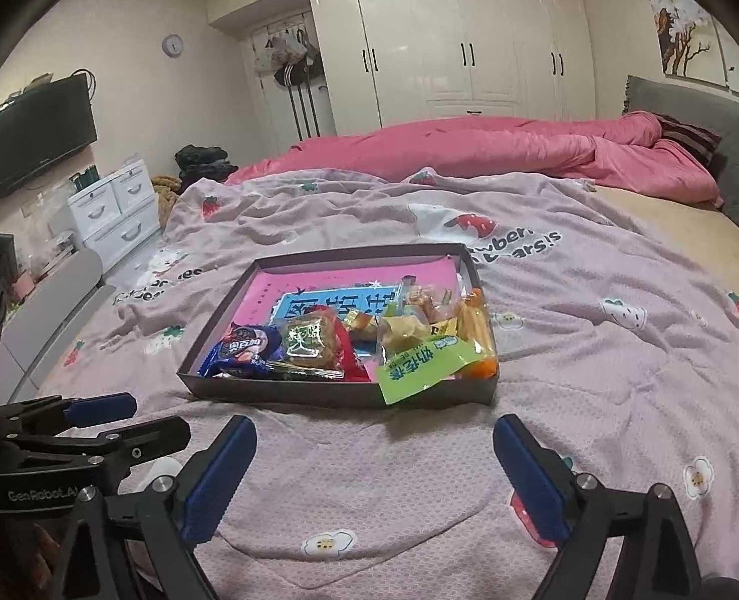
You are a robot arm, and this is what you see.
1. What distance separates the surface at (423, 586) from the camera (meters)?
The depth is 0.120 meters.
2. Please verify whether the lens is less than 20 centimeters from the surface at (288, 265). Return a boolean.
False
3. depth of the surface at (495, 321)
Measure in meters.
0.303 meters or so.
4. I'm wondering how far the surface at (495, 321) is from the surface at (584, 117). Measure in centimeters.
About 299.2 centimeters.
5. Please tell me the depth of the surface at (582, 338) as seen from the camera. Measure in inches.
The depth is 9.9 inches.
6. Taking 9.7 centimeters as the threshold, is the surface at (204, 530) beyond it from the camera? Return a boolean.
False
